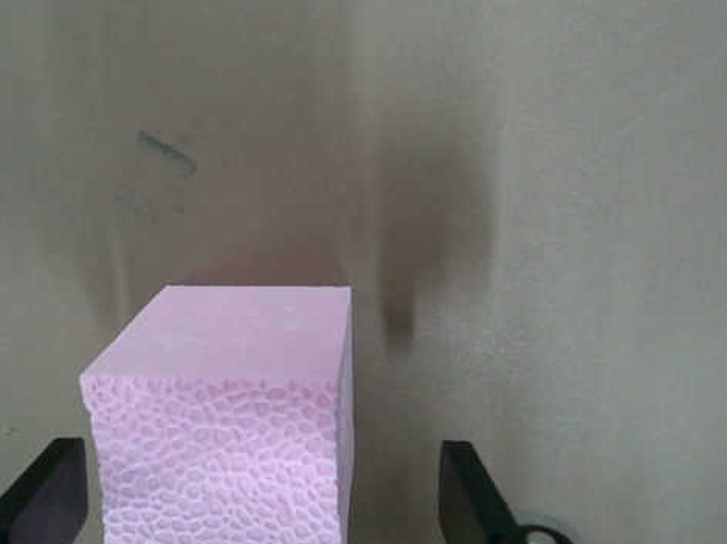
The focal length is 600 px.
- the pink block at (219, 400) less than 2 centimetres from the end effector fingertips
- nope
